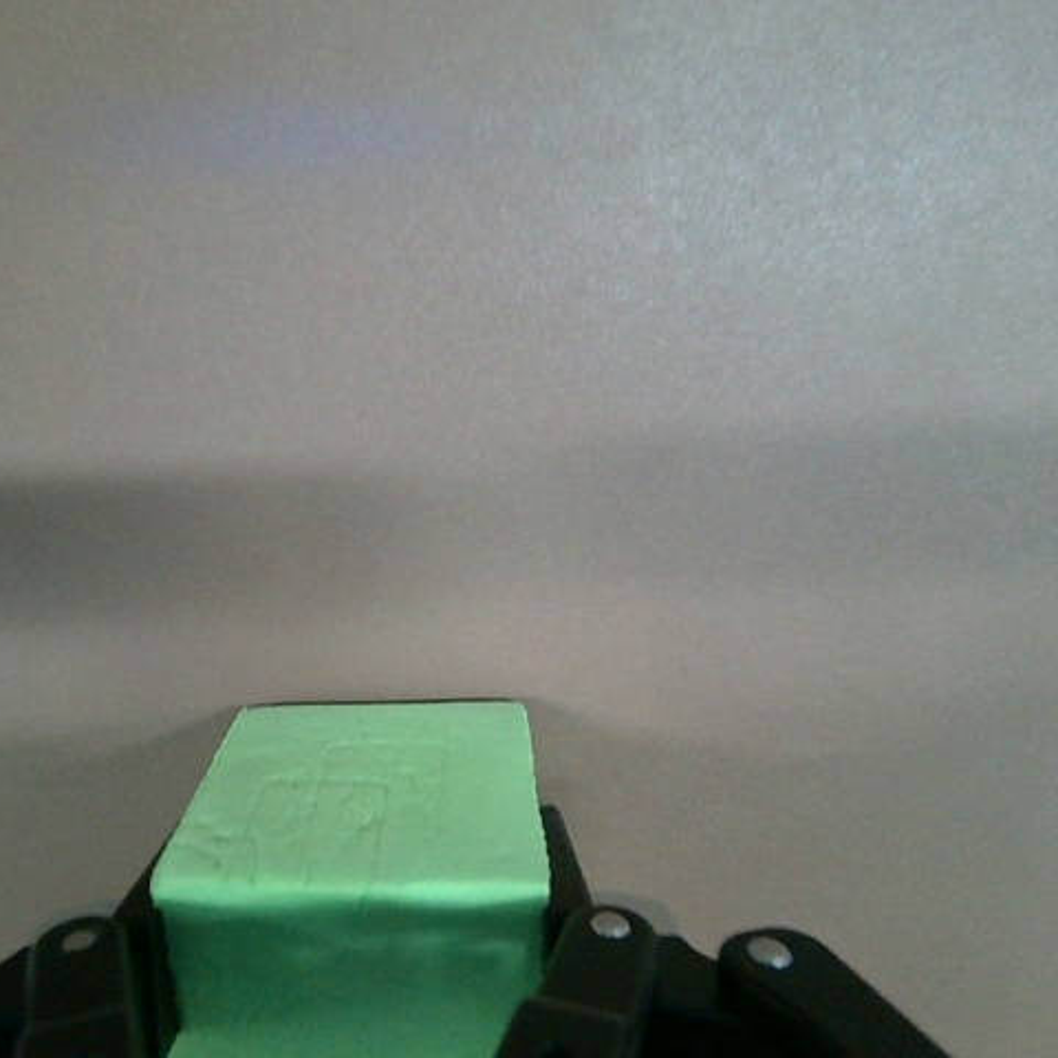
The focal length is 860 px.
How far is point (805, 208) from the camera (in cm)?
16.0
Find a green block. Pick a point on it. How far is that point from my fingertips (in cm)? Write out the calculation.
Where the fingertips would meet: pixel (372, 843), depth ≈ 16.4 cm
Green block: pixel (351, 876), depth ≈ 12.0 cm
Ahead = object depth − fingertip depth = 12.0 − 16.4 = -4.4 cm
Right of the fingertips ≈ 0.0 cm
Down from the fingertips ≈ -1.1 cm
Distance = √(ahead² + right² + down²) = √((-4.4)² + 0.0² + (-1.1)²) = 4.5 cm
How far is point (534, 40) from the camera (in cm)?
15.4
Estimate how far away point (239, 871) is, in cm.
11.9
